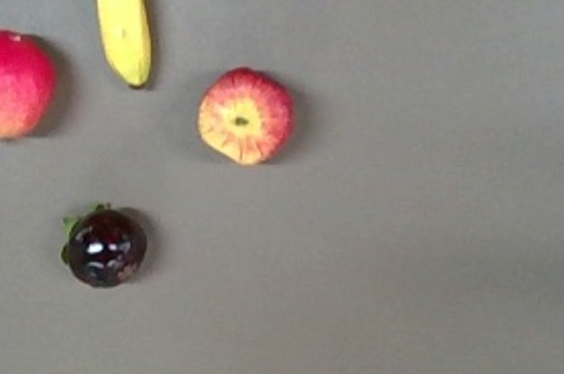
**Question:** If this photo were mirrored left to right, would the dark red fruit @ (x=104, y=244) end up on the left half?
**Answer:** no

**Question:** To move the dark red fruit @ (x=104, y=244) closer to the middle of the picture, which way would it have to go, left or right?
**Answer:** right

